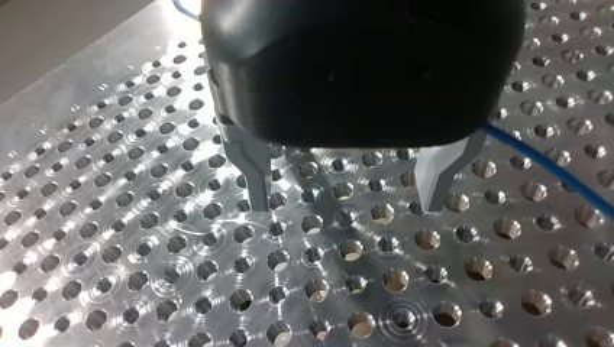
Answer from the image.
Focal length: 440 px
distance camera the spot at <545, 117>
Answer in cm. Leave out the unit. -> 18.7
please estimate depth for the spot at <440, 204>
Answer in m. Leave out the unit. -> 0.164
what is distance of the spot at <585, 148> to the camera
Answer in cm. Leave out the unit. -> 17.6
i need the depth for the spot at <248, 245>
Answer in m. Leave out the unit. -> 0.177
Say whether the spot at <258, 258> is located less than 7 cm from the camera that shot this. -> no
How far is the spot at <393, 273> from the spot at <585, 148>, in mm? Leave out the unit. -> 94
